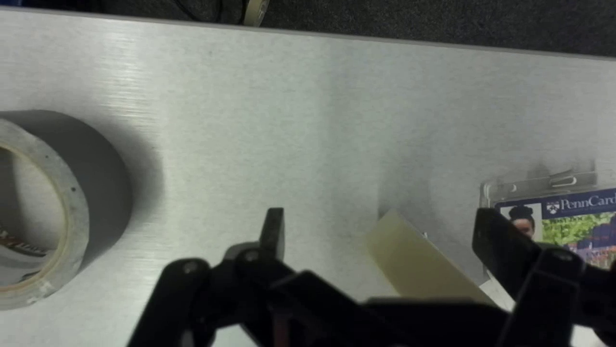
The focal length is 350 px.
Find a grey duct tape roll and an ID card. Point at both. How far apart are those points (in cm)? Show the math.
Grey duct tape roll: at (45, 136), depth: about 17.8 cm
ID card: at (568, 220), depth: about 22.9 cm
Difference in the image plane: about 30.5 cm
Depth difference = 22.9 - 17.8 = 5.1 cm
Distance = sqrt(difference in the image plane^2 + depth difference^2) = sqrt(30.5^2 + 5.1^2) = 30.9 cm
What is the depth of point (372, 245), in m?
0.23
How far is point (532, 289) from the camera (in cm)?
9.1
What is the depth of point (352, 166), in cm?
22.9
